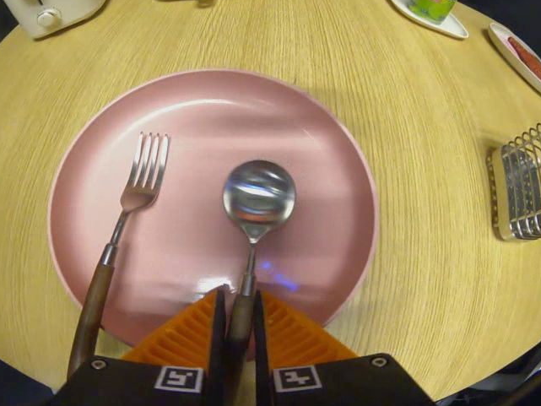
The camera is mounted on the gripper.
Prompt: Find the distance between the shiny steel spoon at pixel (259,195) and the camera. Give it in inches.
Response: 6.4 inches

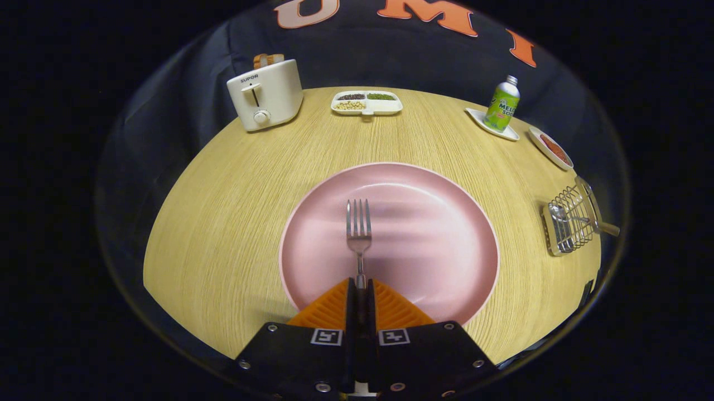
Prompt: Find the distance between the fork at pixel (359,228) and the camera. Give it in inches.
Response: 7.4 inches

